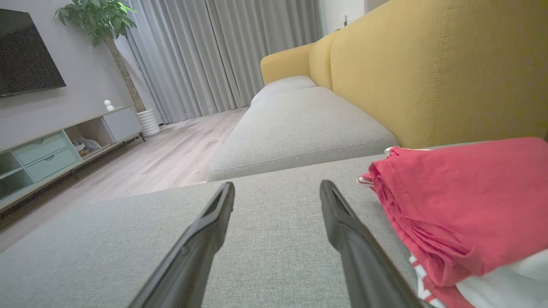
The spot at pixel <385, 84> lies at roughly 62.2 centimeters from the camera.
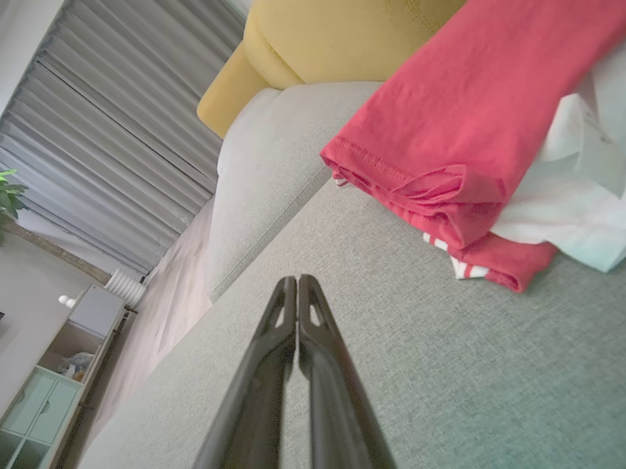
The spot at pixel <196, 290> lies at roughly 190.0 centimeters from the camera.
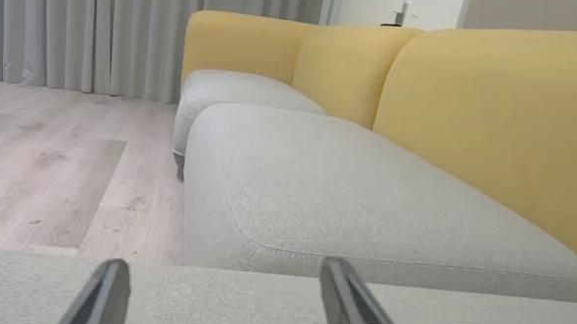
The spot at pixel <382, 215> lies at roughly 70.1 centimeters from the camera.
